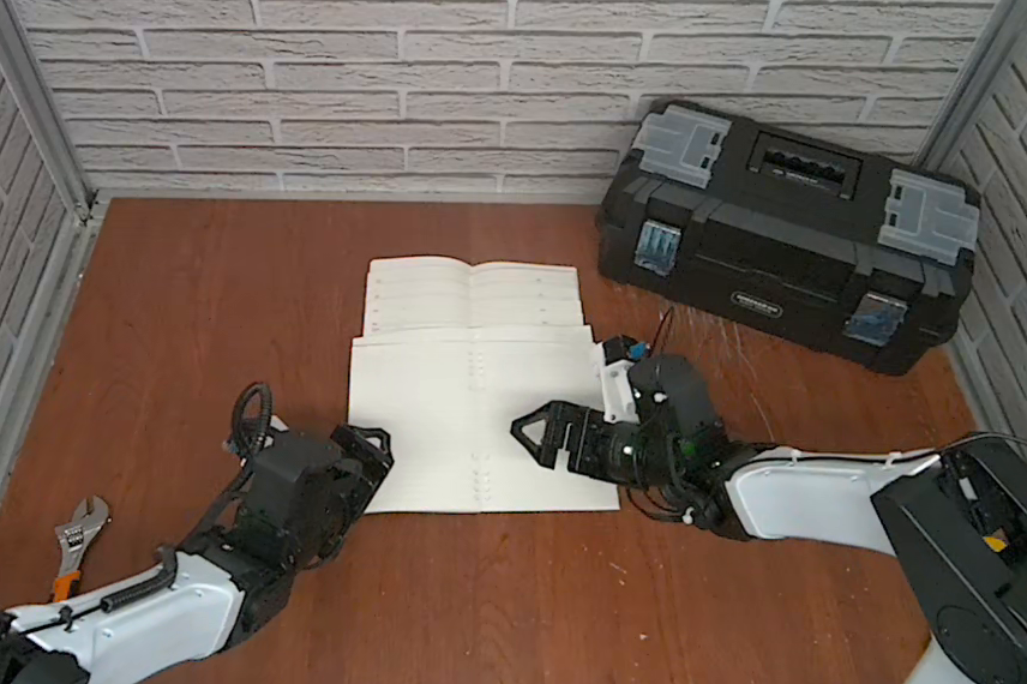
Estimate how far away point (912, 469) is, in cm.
54.1
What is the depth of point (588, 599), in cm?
87.7
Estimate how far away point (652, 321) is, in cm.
111.1
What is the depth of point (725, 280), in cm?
100.8
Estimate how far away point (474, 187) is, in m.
1.268
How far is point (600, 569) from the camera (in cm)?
90.1
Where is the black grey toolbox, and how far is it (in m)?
(845, 255), 0.949 m
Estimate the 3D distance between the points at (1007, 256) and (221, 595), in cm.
98.0
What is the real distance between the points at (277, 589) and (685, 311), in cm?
65.6
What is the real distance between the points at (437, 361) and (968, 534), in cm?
62.1
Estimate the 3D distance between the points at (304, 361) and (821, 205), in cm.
63.4
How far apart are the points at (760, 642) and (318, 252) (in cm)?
70.1
